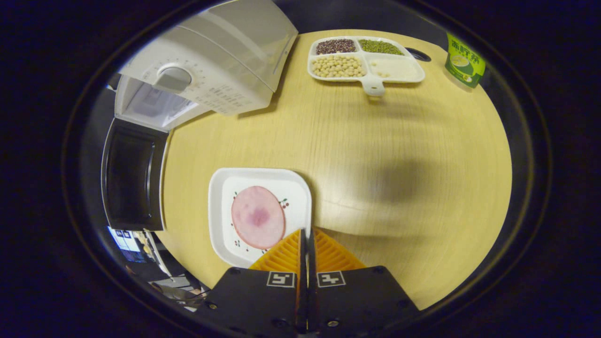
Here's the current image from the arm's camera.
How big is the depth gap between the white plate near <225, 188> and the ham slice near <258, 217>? 3.0 cm
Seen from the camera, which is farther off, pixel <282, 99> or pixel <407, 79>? Pixel <282, 99>
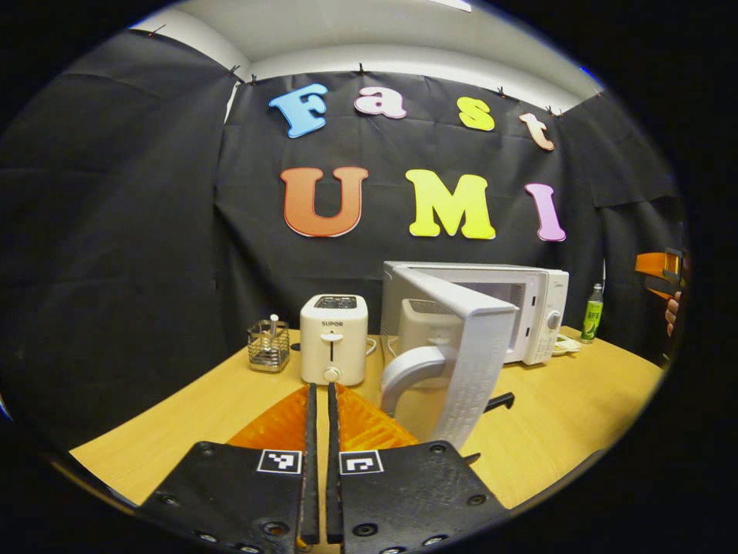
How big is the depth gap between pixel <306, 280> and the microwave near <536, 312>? 34.4 cm
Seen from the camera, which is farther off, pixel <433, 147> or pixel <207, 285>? Pixel <433, 147>
